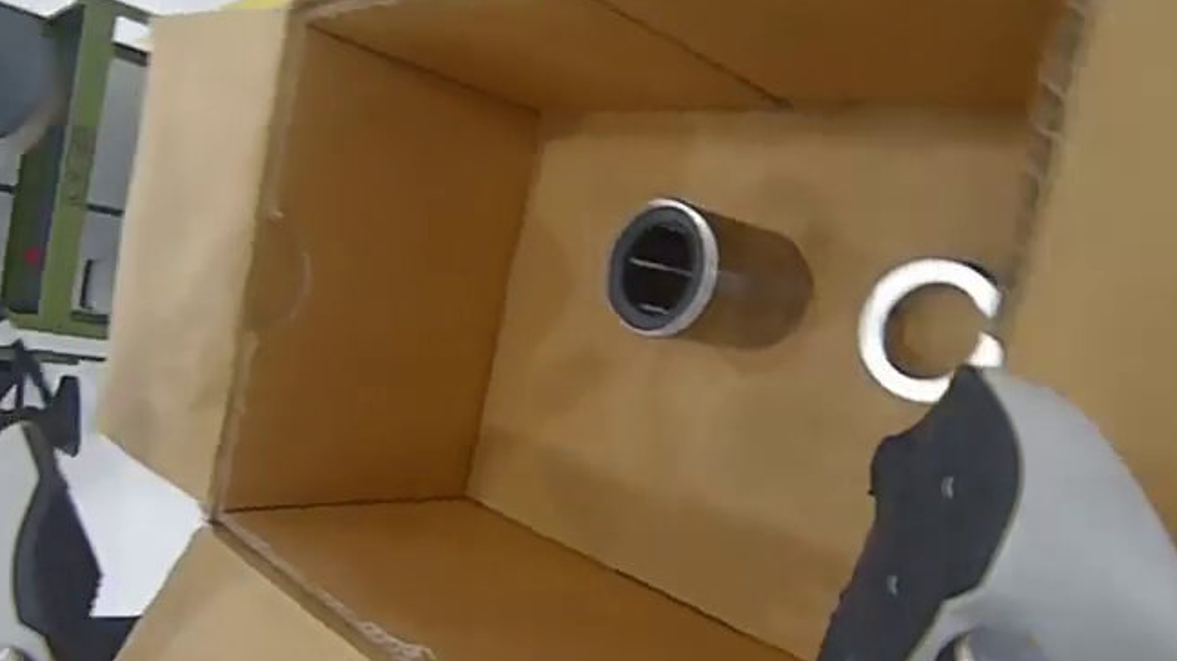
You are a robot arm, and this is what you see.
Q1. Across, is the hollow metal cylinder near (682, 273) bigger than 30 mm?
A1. Yes

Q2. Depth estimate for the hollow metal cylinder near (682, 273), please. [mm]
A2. 332 mm

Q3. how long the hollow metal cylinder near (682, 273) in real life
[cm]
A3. 8.4 cm

